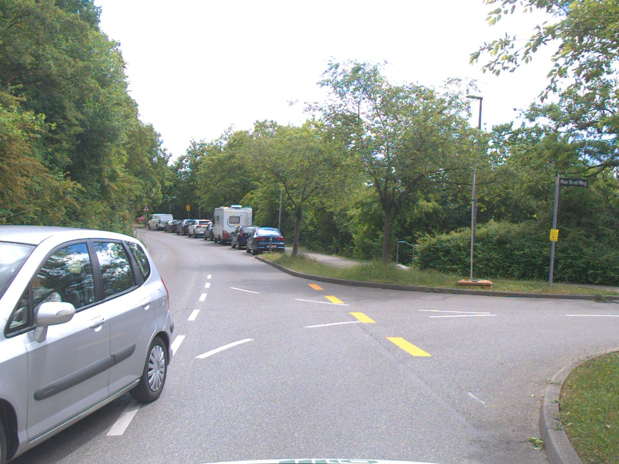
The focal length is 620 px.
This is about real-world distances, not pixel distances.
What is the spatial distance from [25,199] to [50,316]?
10.8m

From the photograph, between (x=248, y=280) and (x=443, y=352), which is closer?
(x=443, y=352)

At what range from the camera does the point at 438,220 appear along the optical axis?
28.1m

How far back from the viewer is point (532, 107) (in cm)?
2512

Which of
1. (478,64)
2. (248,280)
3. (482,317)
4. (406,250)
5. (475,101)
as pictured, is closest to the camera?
(478,64)

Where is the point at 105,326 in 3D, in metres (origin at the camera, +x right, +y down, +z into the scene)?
(-1.47, 0.65, 4.48)

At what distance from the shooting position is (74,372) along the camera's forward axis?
13.7 feet

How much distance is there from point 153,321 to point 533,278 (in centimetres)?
1461

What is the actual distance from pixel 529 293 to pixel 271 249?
1812 cm

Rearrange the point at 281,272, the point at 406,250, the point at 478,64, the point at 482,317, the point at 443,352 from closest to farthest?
the point at 478,64
the point at 443,352
the point at 482,317
the point at 281,272
the point at 406,250

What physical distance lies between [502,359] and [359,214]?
74.4 feet

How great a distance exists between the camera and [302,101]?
64.5 ft

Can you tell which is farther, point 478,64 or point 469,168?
point 469,168

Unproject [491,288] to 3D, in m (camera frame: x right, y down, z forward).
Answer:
(4.74, 1.40, 16.35)

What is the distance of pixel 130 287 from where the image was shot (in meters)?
5.87

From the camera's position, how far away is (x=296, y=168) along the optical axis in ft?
79.1

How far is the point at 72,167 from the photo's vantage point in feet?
68.8

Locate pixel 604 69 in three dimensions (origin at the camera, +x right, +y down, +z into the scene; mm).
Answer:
(2615, -1375, 5591)

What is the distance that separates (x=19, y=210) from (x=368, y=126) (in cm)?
1042

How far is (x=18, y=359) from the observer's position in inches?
141

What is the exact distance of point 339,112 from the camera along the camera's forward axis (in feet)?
65.1

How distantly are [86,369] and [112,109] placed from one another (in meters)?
17.1

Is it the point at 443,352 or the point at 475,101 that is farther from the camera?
the point at 475,101
